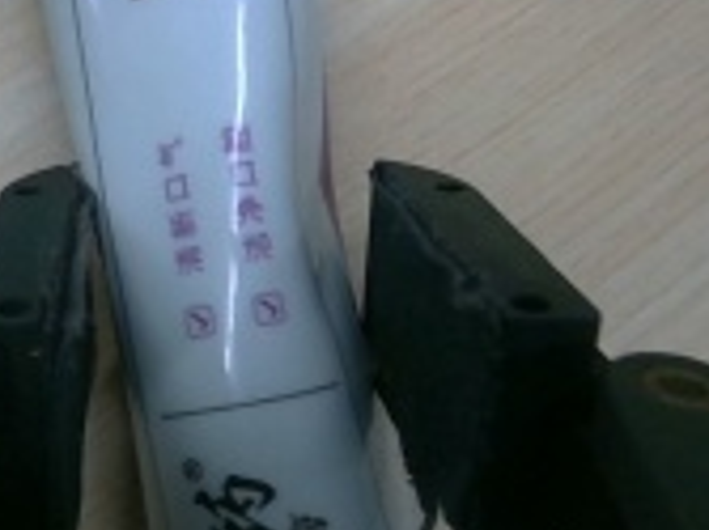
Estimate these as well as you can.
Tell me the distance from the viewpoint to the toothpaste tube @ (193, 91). Around 86 millimetres
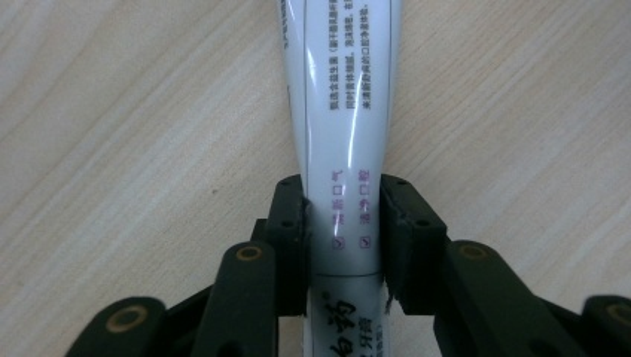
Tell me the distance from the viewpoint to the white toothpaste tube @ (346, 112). Around 82 millimetres
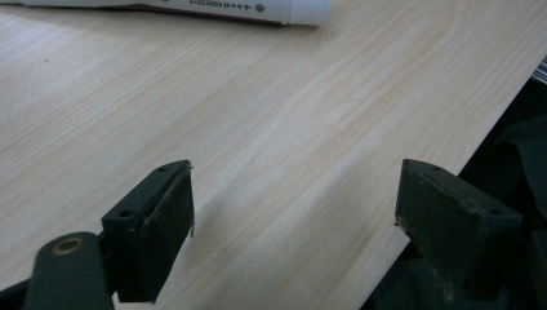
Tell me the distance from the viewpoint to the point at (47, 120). Around 130 millimetres
